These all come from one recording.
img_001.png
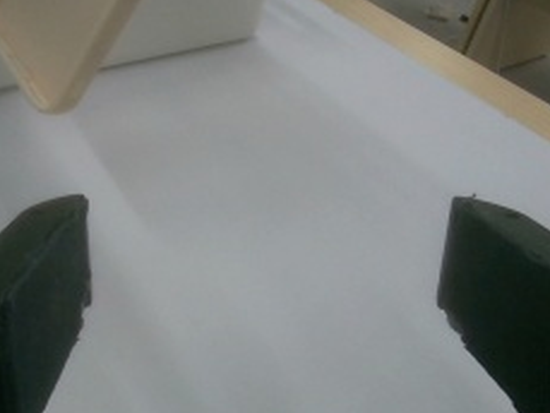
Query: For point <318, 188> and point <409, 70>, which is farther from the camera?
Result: point <409, 70>
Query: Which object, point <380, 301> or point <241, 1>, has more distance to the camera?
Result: point <241, 1>
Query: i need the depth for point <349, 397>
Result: 229 mm
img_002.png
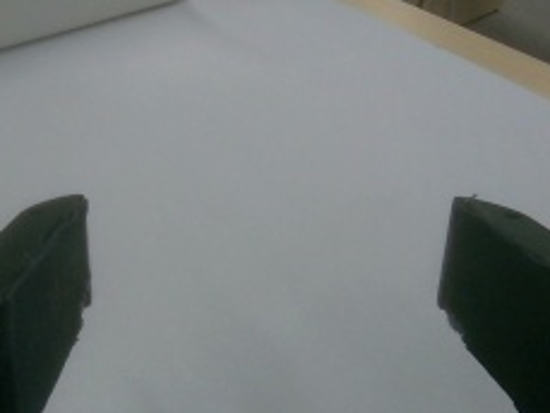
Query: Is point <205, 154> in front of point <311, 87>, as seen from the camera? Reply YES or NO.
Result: YES
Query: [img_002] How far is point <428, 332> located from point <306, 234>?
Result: 72 mm
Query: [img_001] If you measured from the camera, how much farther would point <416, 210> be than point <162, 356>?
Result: 98 mm
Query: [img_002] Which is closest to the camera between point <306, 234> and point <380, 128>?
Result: point <306, 234>
